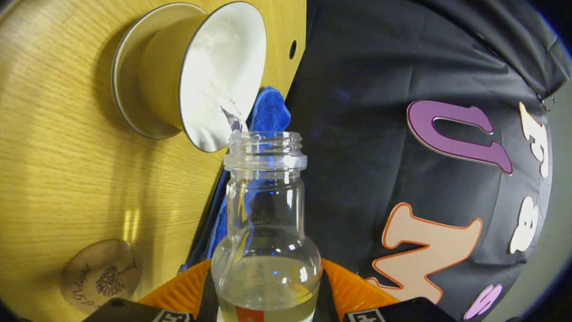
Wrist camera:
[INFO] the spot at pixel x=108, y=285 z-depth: 127 mm
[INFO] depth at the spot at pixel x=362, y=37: 473 mm
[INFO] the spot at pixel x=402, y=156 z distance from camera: 502 mm
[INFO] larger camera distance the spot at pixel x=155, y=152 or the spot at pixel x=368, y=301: the spot at pixel x=155, y=152
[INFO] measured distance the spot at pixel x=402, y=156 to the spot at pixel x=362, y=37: 373 mm
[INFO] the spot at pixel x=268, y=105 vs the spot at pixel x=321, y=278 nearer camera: the spot at pixel x=321, y=278
